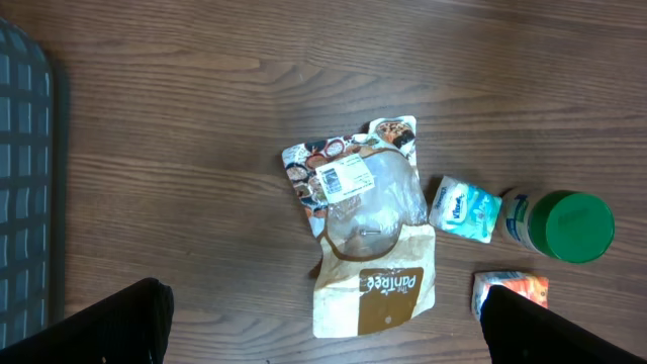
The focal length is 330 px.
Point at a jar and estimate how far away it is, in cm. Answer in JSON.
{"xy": [558, 221], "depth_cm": 29.3}
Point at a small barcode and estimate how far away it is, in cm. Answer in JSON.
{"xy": [334, 187], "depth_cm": 31.5}
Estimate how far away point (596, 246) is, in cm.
29.6
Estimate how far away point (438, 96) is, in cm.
36.6
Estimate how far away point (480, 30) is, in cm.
36.4
